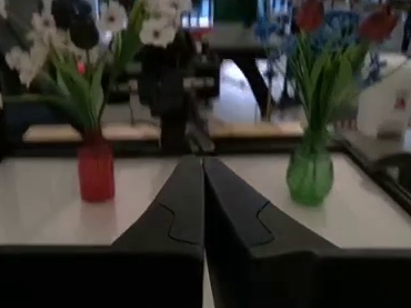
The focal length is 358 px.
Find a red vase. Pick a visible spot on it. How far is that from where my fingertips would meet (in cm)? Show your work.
Where the fingertips would meet: pixel (202, 168), depth ≈ 10.9 cm
Red vase: pixel (95, 169), depth ≈ 58.1 cm
Ahead = object depth − fingertip depth = 58.1 − 10.9 = 47.2 cm
Right of the fingertips ≈ -12.7 cm
Down from the fingertips ≈ 8.2 cm
Straight-line distance = √(ahead² + right² + down²) = √(47.2² + (-12.7)² + 8.2²) = 49.6 cm
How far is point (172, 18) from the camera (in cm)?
50.4
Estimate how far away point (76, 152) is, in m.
0.75
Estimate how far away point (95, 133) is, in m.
0.57
